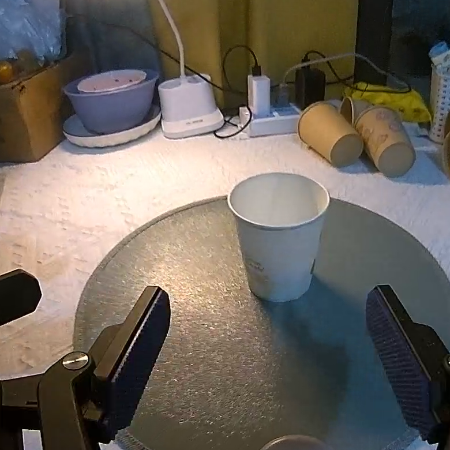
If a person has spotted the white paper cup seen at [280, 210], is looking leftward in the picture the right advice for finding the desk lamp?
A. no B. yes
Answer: B
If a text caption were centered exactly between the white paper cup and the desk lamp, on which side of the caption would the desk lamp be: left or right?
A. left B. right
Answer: A
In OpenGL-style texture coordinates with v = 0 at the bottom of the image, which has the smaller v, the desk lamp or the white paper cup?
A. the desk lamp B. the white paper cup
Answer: B
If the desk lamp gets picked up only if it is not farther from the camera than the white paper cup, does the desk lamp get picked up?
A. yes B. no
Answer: B
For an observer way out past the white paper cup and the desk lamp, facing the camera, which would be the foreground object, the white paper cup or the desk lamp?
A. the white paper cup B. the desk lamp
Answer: B
